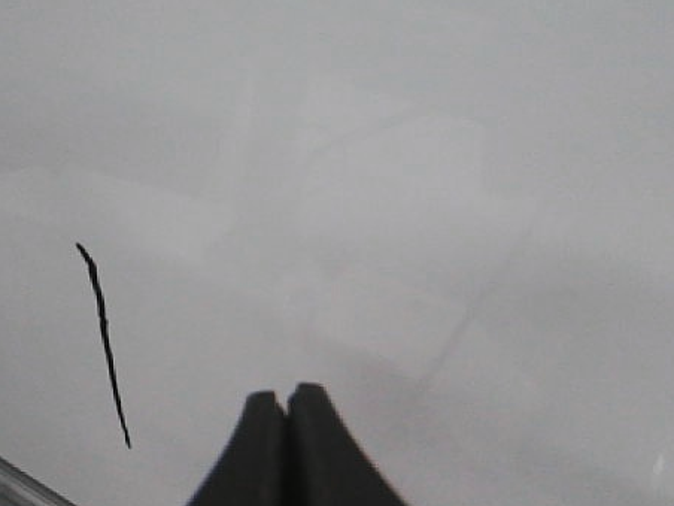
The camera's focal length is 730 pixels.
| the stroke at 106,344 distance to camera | 250 mm. |
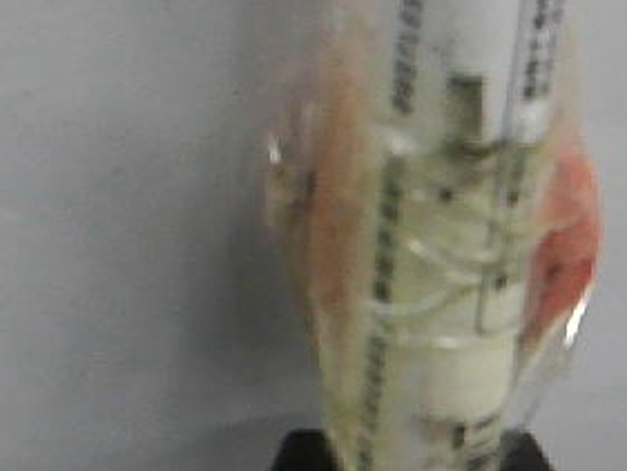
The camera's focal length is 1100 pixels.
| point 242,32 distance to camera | 110 mm. |
